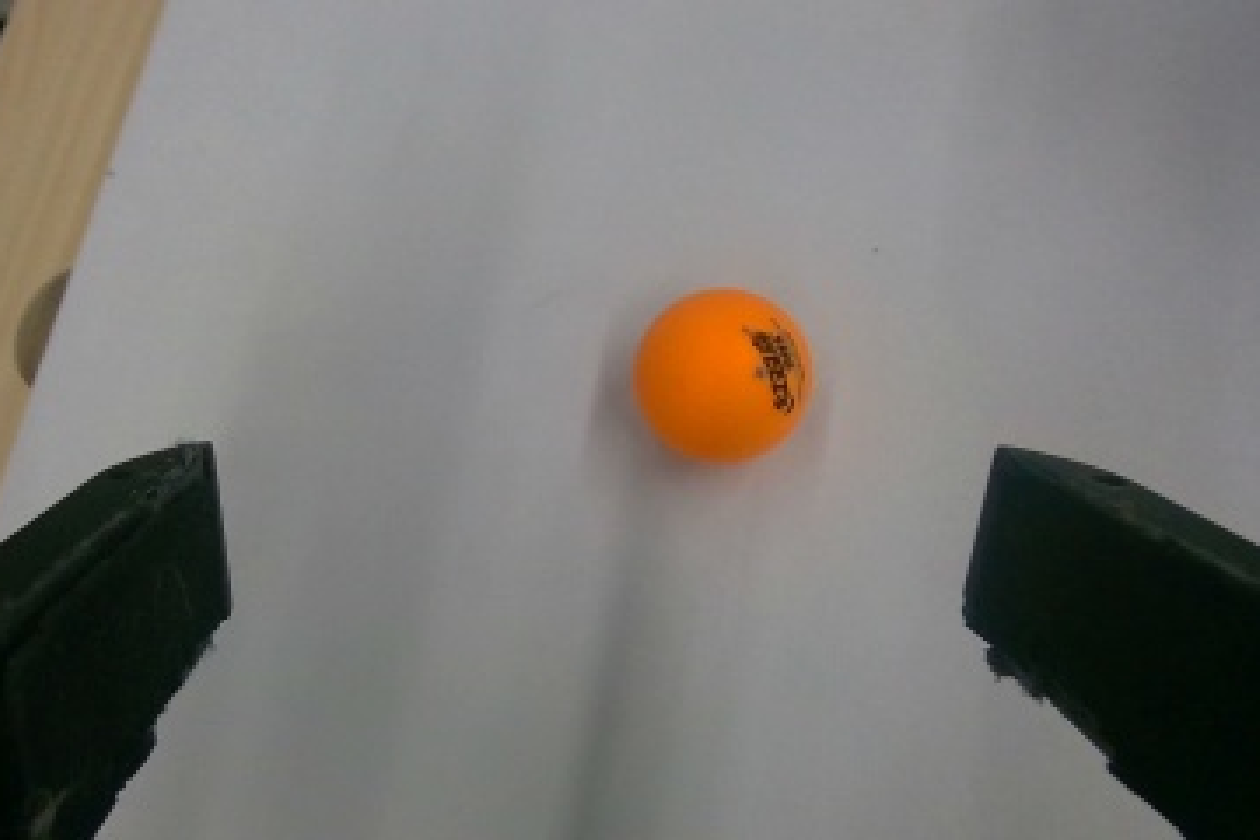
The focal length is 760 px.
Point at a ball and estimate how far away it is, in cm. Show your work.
Pixel: (726, 376)
Opposite edges: (635, 376), (813, 376)
Size in pixels = 813 - 635 = 178 px
Actual size: about 3.8 cm
Depth = focal length * actual size / size in pixels = 760 * 3.8 / 178 = 16.2 cm
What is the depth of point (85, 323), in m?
0.244
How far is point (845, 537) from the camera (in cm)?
18.3
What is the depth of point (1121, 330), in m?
0.182
